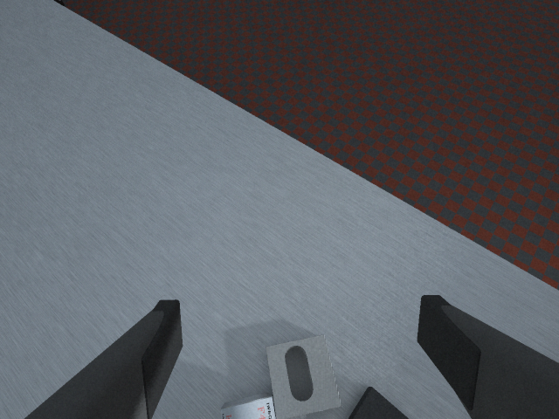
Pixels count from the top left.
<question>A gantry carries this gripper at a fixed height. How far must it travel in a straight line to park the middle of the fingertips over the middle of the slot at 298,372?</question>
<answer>0.8 centimetres</answer>
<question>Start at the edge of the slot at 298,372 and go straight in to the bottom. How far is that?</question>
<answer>2.3 centimetres</answer>
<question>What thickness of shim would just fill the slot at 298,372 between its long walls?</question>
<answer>2.4 centimetres</answer>
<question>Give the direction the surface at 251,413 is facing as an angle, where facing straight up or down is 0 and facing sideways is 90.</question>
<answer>14°</answer>
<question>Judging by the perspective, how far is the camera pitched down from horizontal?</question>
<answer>60°</answer>
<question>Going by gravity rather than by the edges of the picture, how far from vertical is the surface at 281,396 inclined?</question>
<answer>90°</answer>
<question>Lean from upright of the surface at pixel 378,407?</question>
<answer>90°</answer>
